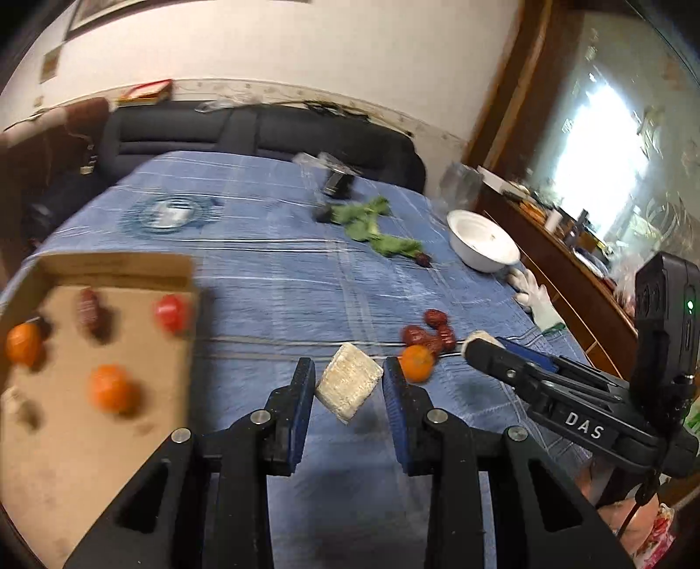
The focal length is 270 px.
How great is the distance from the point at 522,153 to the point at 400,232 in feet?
3.423

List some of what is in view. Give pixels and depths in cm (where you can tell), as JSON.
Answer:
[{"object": "small orange", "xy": [416, 369], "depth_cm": 21.2}, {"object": "red fruit", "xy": [170, 312], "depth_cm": 16.9}, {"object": "white bowl", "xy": [481, 245]}, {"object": "cardboard box", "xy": [113, 264]}]

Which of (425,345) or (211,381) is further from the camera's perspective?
(425,345)

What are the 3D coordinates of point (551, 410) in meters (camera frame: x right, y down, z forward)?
(0.092, 0.053, 0.089)

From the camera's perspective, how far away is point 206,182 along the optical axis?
40.6 cm

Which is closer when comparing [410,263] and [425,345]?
[425,345]

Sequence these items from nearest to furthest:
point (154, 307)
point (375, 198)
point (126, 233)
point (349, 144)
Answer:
point (154, 307)
point (126, 233)
point (375, 198)
point (349, 144)

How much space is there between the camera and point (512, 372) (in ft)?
0.441

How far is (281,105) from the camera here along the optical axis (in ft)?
3.606

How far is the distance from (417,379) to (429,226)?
0.380 m

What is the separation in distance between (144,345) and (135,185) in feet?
1.184

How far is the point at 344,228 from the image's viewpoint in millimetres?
400

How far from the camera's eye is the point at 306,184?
509mm

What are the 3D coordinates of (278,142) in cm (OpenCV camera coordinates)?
(-32.3, -70.4, 107.7)

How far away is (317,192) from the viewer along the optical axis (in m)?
0.485

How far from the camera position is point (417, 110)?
1258 millimetres

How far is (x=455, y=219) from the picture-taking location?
17.89 inches

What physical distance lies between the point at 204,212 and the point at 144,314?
0.670 feet
